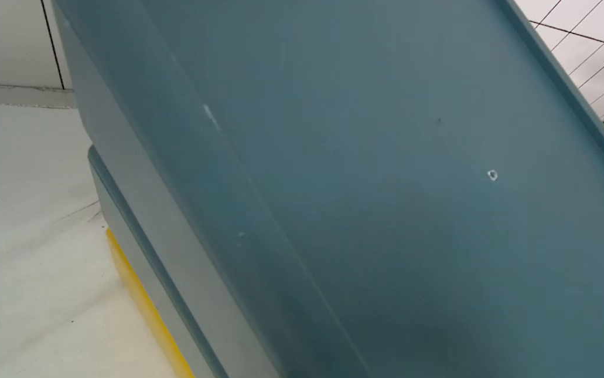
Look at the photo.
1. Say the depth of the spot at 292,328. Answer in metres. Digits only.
0.084
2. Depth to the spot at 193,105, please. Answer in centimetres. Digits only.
10.0
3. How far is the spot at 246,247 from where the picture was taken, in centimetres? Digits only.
9.0
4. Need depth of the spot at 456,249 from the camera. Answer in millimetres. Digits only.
114
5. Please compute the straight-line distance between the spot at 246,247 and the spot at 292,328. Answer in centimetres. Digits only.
1.9
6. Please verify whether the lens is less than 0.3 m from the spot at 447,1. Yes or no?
Yes
